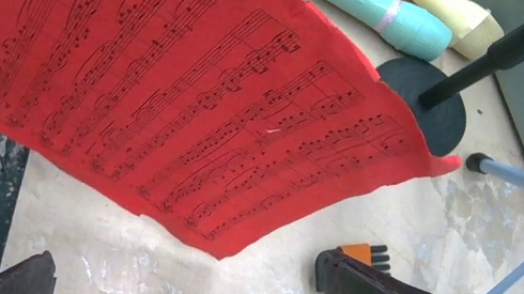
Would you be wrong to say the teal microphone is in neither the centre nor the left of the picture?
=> No.
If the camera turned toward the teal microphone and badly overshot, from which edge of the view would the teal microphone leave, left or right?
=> Left.
